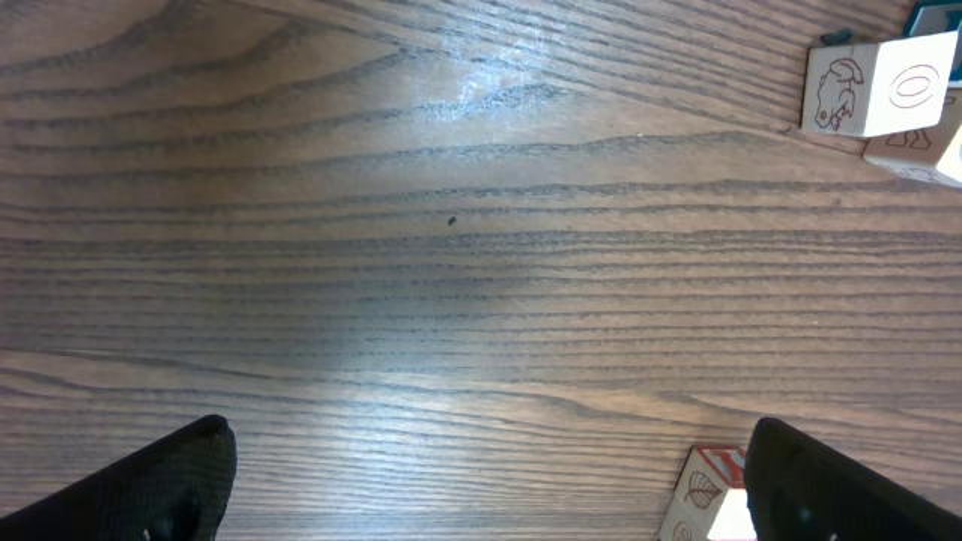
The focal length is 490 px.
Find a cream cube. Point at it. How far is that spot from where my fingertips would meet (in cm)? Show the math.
Where the fingertips would meet: at (477, 444), depth ≈ 9.5 cm
Cream cube: at (877, 83), depth ≈ 16.0 cm
Ahead = object depth - fingertip depth = 16.0 - 9.5 = 6.5 cm
Right of the fingertips ≈ 13.2 cm
Down from the fingertips ≈ -9.6 cm
Straight-line distance = √(ahead² + right² + down²) = √(6.5² + 13.2² + (-9.6)²) = 17.6 cm
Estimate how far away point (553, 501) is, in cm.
23.9
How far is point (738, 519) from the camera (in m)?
0.226
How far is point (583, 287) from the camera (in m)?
0.200
